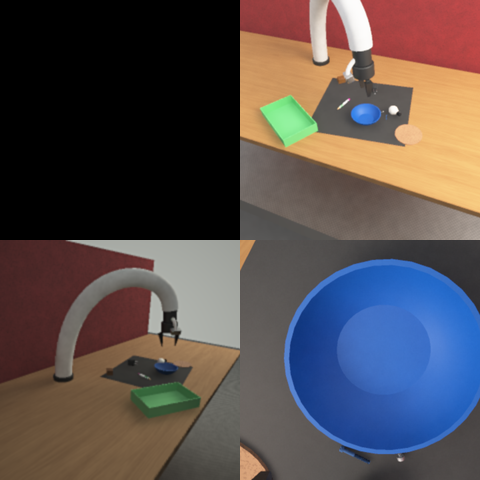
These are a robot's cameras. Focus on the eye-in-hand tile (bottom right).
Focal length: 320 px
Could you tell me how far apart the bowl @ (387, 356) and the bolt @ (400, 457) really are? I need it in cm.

7.7 cm

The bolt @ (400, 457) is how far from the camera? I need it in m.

0.237 m

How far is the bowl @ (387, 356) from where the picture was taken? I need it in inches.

8.5 in

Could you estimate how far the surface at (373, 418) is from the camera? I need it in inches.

8.6 in

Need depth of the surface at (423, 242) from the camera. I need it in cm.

19.8 cm

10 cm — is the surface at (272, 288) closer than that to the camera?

no

